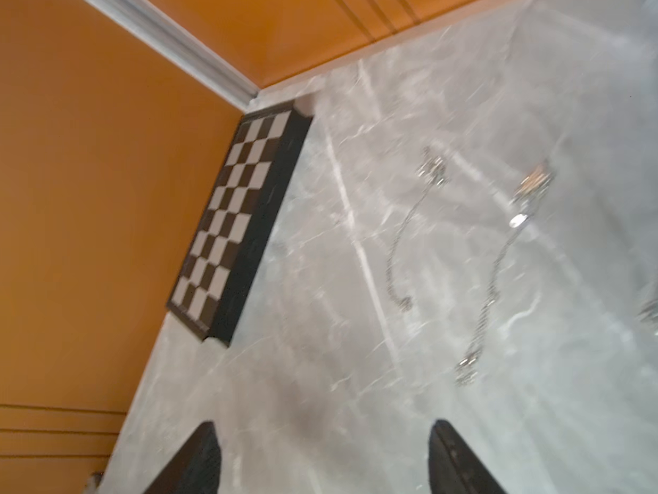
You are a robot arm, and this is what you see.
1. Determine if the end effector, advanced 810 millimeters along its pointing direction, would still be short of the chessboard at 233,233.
no
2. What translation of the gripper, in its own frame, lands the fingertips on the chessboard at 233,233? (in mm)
123 to the left, then 122 down, then 364 forward
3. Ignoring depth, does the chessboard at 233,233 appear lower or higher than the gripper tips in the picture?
higher
